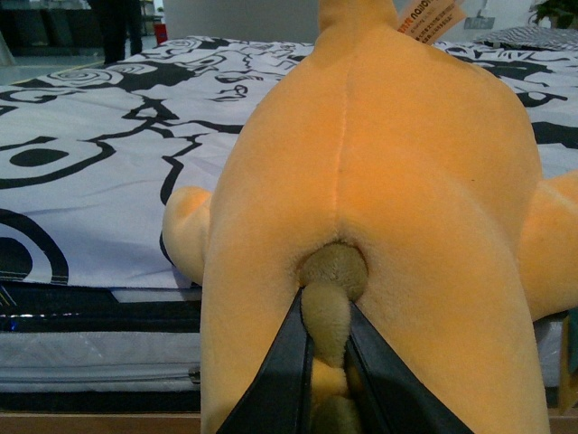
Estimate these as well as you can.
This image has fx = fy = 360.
<question>Which one is farther, camera-wise: the spot at pixel (182, 259) or the orange-yellow plush toy at (389, 181)?</question>
<answer>the spot at pixel (182, 259)</answer>
<question>Based on this photo, what's the distance between the orange-yellow plush toy at (389, 181) and the spot at pixel (43, 414)?</question>
<answer>9.8 inches</answer>
<question>How far away from the viewer does the spot at pixel (227, 375) sit?</question>
<answer>3.8 inches</answer>
<question>Depth of the spot at pixel (43, 414) from the viewer?</question>
<answer>8.5 inches</answer>
<question>The spot at pixel (486, 333) is how far from the spot at pixel (483, 398)?</question>
<answer>0.6 inches</answer>
<question>Identify the one closer to the camera: the spot at pixel (4, 347) or the spot at pixel (486, 333).</question>
<answer>the spot at pixel (486, 333)</answer>
<question>how far away is the spot at pixel (437, 210) from the spot at pixel (4, 347)</question>
<answer>9.2 inches</answer>
